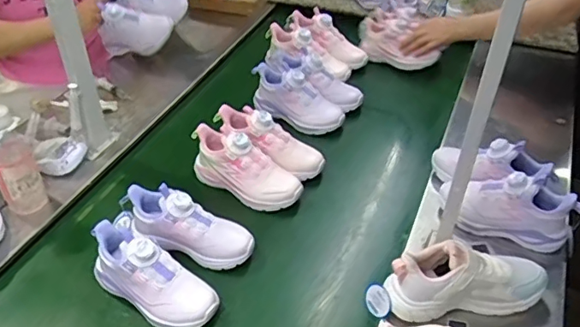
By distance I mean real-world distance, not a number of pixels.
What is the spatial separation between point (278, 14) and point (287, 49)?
0.47 meters

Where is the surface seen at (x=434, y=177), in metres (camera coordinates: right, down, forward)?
(0.277, 0.027, 1.022)

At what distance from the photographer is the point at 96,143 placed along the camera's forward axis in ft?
3.44

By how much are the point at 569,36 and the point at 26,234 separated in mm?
1407

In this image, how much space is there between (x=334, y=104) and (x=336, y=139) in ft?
0.27

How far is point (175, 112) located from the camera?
1.23 m

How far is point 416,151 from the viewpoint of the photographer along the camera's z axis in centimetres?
118.4

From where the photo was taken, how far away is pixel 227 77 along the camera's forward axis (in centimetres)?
129.9

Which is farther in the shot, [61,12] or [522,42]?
[522,42]

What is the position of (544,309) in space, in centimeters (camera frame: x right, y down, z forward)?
(38.5, 22.1, 80.5)

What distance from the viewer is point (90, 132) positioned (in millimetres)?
1032

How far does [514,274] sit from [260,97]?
0.65 m

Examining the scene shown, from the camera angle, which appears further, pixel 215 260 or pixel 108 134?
pixel 108 134

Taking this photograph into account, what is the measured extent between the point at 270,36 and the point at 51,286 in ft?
2.62

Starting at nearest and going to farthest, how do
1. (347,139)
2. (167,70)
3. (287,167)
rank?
1. (287,167)
2. (347,139)
3. (167,70)

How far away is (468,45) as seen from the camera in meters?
1.46

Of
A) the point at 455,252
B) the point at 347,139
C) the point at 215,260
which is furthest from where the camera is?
the point at 347,139

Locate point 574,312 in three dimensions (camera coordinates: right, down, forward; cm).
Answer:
(59.3, 31.1, 110.9)

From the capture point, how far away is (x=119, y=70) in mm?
1407

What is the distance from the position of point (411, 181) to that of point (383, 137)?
142 mm

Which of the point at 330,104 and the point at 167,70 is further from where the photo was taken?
the point at 167,70

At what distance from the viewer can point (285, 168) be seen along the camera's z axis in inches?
40.38

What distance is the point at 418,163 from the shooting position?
1.13 meters
